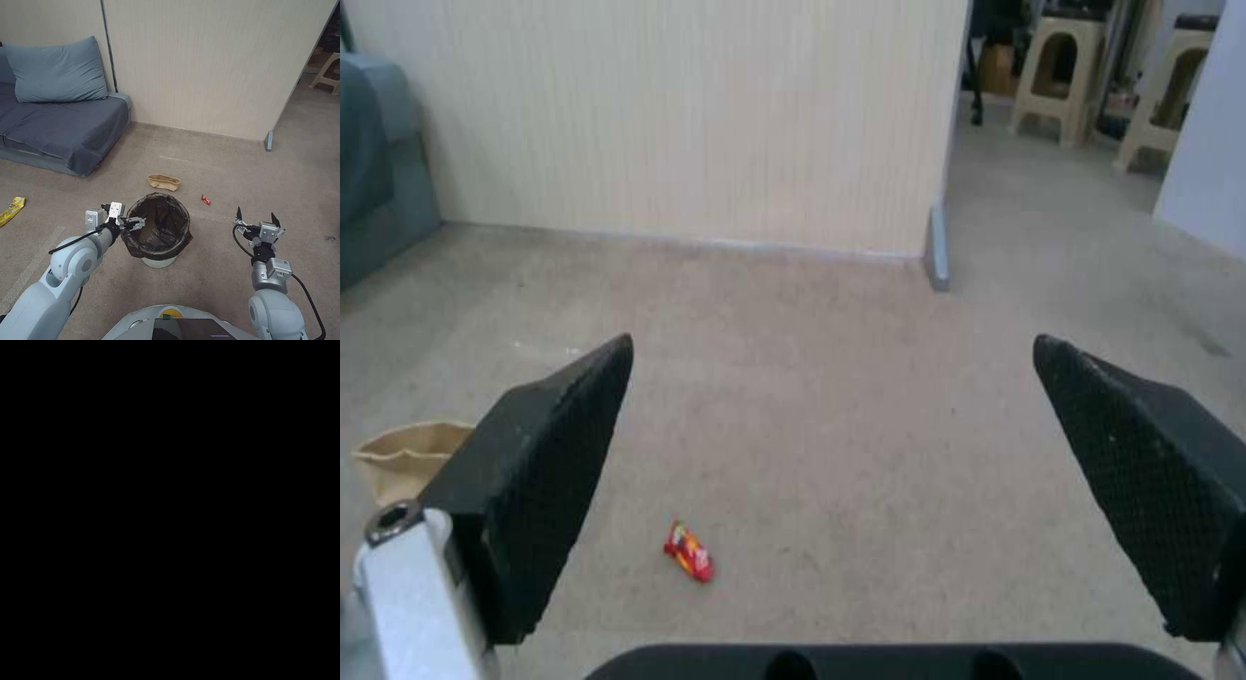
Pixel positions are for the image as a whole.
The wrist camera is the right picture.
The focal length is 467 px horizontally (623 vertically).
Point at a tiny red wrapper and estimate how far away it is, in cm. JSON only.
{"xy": [689, 552], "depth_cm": 51.6}
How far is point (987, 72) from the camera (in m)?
3.56
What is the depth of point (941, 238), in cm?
109.9
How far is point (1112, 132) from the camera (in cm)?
262.7
